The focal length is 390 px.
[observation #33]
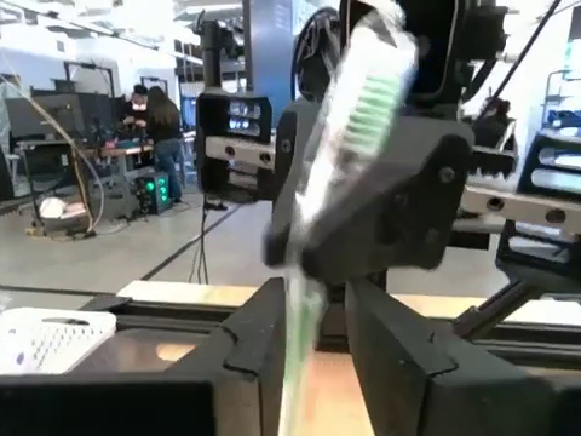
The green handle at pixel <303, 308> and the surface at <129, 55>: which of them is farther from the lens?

The surface at <129, 55> is the more distant one.

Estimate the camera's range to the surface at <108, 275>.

Roughly 2.89 m.

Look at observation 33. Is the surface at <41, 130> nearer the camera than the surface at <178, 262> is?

nope

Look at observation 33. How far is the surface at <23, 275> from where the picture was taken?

Depth: 2.92 m.

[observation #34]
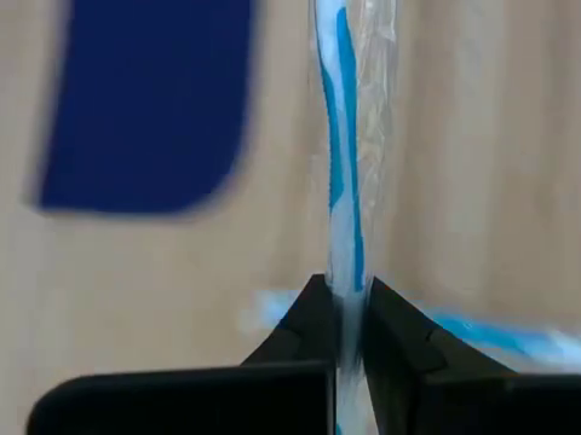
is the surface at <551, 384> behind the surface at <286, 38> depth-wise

nope

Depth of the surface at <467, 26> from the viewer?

Somewhere near 0.18 m.

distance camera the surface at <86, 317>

Its depth is about 0.18 m.

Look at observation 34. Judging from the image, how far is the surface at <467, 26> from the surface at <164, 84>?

They're about 0.15 m apart.

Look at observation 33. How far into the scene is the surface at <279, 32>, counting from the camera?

Around 0.86 m.

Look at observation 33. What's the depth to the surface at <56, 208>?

It's roughly 4.02 m from the lens.

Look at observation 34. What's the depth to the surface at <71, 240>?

It's roughly 0.18 m from the lens.

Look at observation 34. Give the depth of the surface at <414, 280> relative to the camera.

The camera is 0.17 m from the surface at <414, 280>.

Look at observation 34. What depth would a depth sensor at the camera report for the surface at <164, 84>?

Roughly 0.19 m from the viewpoint.

